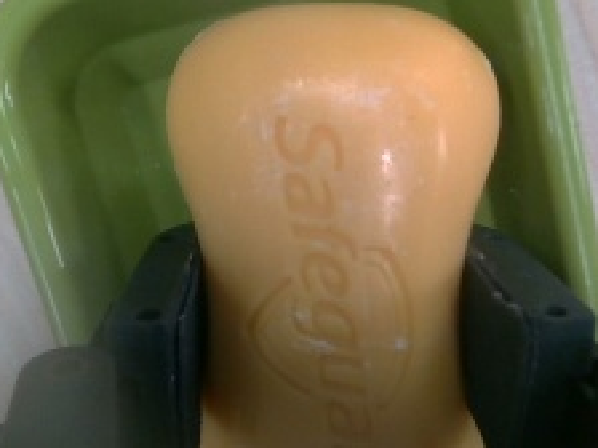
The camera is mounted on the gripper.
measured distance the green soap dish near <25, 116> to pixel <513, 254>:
3.2 inches
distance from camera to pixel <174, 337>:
2.6 inches
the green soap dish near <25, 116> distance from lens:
3.5 inches
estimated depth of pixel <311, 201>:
2.6 inches
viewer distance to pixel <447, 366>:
3.0 inches
